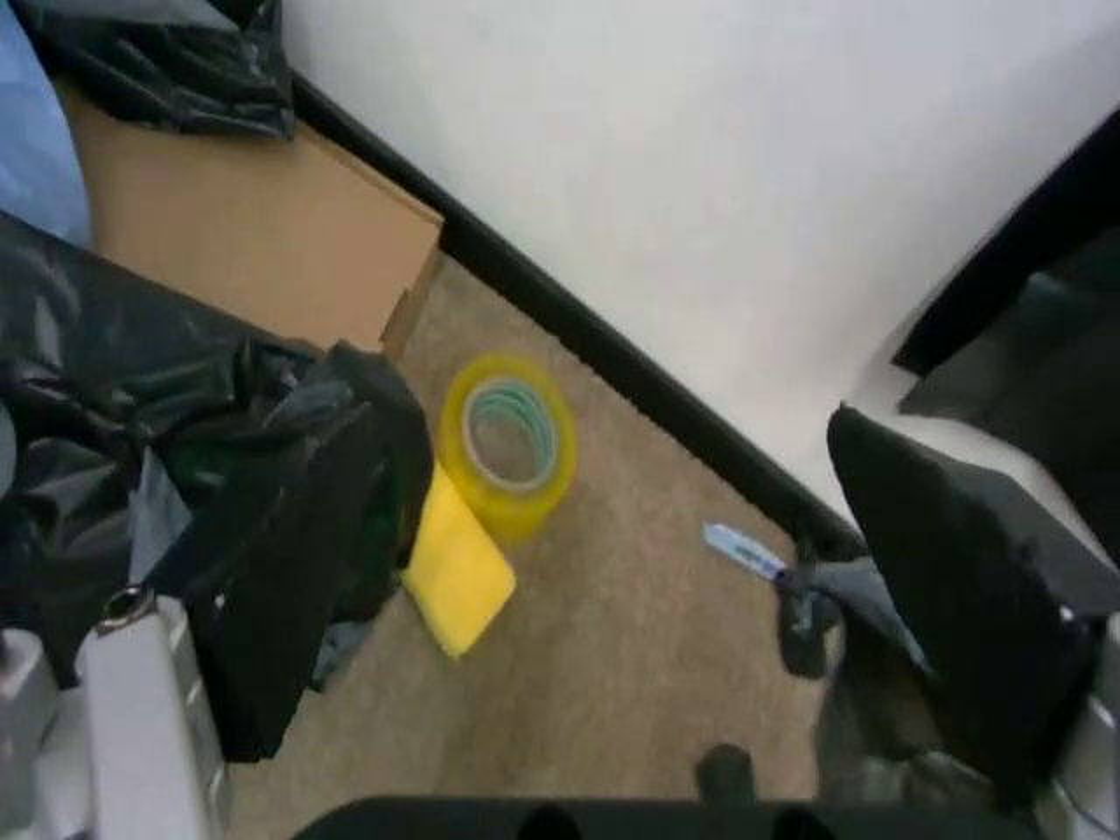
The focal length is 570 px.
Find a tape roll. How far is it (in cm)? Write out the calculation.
Location: (508, 389)
Endpoints: (452, 481), (565, 405)
Span in pixels = sqrt((565 - 452)^2 + (481 - 405)^2) = 136 px
Physical span: about 11.8 cm
Distance = focal length * physical span / span in pixels = 570 * 11.8 / 136 = 49.5 cm
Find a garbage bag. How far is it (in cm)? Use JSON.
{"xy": [172, 77], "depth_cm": 42.8}
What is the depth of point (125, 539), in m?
0.26
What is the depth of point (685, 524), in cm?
57.6
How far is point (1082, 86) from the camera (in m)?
0.33
